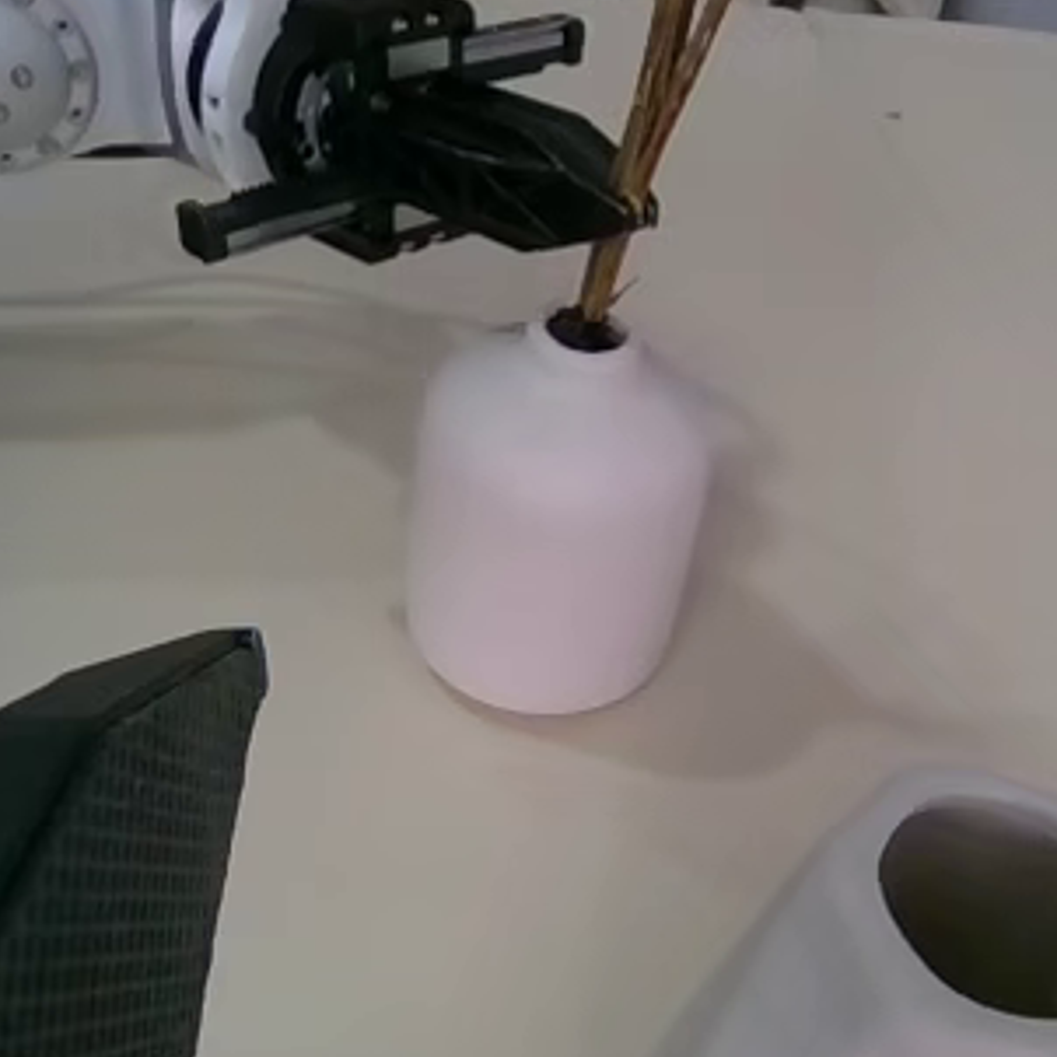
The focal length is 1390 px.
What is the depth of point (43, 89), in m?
0.361
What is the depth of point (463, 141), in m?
0.319
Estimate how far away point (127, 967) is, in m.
0.075
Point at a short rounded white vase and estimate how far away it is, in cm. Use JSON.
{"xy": [561, 477], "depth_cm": 31.6}
